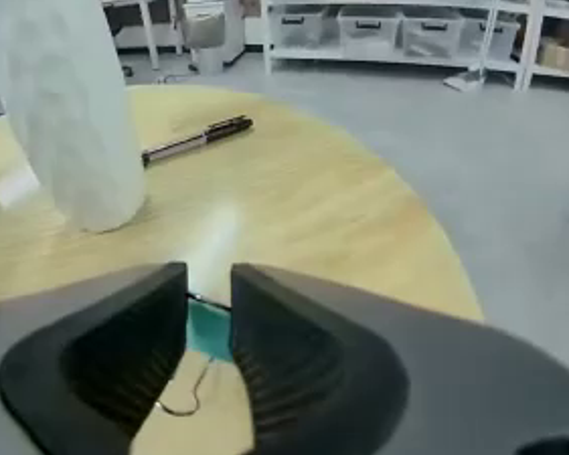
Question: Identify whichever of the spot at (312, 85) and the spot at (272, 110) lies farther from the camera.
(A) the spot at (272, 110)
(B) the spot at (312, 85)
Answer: (B)

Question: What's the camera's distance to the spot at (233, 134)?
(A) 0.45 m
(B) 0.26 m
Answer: (B)

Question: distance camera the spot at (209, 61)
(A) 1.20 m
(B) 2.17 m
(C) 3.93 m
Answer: (B)

